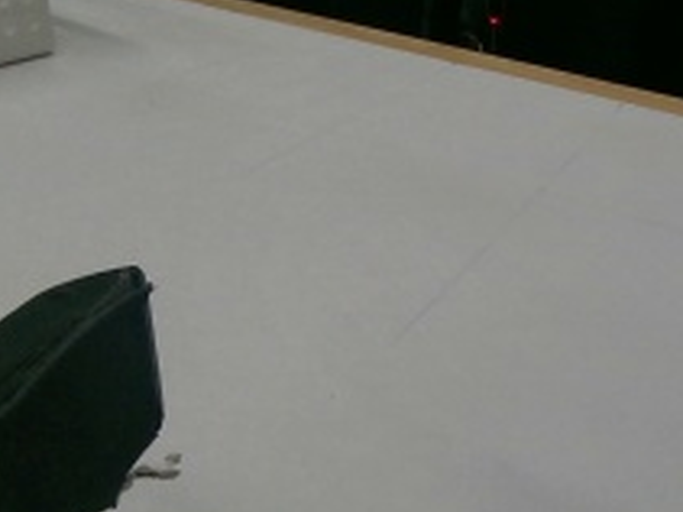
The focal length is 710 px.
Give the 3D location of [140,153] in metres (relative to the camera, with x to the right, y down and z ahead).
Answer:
(-0.092, -0.048, 0.348)

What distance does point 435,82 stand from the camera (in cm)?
44.9

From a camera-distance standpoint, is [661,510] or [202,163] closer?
[661,510]

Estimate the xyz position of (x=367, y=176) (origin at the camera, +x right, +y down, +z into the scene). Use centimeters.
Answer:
(1.3, -3.7, 33.2)

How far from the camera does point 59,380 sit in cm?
7.1

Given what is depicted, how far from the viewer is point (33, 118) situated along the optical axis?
0.383 meters

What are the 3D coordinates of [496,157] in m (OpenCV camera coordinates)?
(0.080, -0.050, 0.352)

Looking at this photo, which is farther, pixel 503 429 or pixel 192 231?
pixel 192 231

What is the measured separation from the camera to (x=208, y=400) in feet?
0.680

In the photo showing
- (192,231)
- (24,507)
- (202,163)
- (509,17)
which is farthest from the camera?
(509,17)

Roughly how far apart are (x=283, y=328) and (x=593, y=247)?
0.437ft

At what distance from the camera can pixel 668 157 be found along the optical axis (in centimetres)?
36.0

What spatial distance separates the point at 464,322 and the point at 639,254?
0.091 metres

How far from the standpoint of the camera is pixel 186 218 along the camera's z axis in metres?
0.296

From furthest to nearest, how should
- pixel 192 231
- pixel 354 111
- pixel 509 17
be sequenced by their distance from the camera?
1. pixel 509 17
2. pixel 354 111
3. pixel 192 231

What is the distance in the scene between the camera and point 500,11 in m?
1.999

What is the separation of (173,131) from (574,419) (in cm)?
25.5

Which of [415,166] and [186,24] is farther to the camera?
[186,24]

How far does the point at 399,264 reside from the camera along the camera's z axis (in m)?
0.267

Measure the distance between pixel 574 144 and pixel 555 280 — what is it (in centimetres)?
13.9

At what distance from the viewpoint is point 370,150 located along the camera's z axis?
355mm

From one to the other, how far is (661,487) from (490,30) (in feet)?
6.517

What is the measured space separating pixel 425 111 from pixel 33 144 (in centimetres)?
20.0
